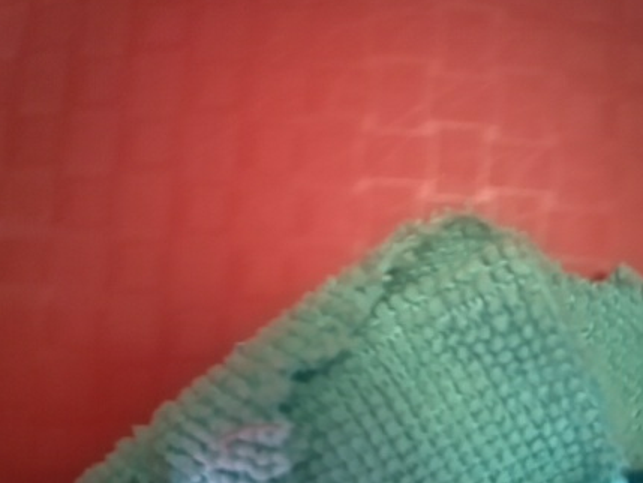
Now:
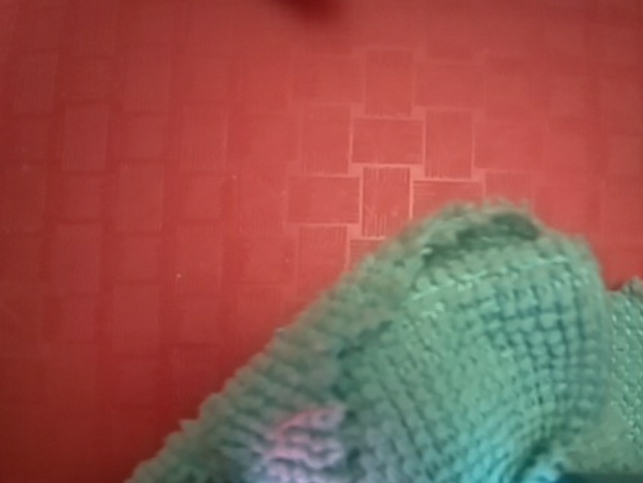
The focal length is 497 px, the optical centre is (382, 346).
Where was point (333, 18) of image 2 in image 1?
out of view
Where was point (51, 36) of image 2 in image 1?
out of view
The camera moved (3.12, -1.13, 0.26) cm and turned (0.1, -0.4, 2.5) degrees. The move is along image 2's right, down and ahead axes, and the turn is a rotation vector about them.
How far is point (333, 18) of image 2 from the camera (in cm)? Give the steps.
Same point in image 1: out of view, so can't triangulate
Depth ≈ 6.8 cm
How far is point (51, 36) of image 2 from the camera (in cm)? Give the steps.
Same point in image 1: out of view, so can't triangulate
Depth ≈ 6.5 cm
